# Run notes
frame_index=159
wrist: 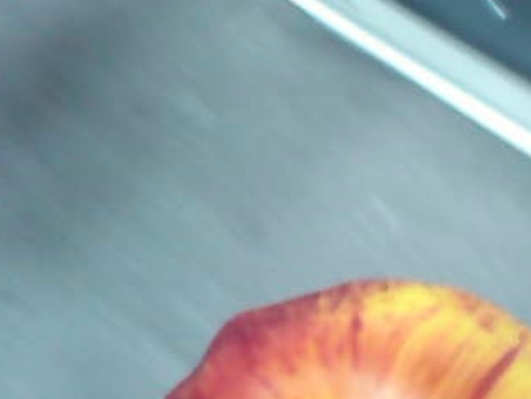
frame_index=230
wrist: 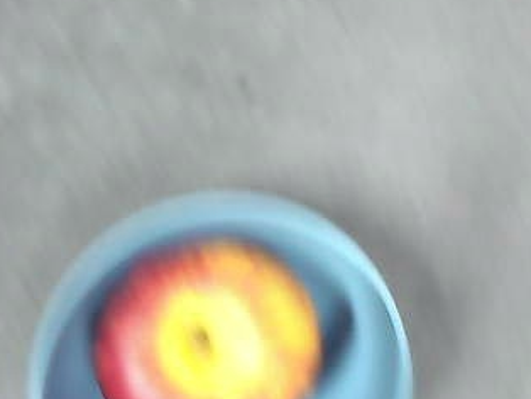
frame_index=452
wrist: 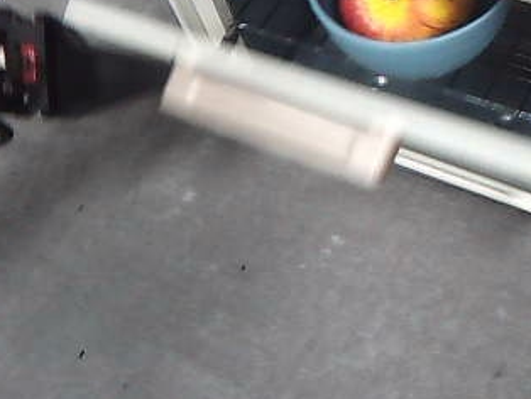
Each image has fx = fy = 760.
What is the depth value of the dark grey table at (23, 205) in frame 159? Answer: 42.1 cm
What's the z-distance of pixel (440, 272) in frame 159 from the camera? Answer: 36.2 cm
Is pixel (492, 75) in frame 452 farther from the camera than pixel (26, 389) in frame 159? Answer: yes
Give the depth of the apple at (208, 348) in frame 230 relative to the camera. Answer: 23.7 cm
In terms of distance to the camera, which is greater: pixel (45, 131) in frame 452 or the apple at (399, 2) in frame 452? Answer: pixel (45, 131) in frame 452
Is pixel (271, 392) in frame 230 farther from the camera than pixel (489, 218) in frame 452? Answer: no
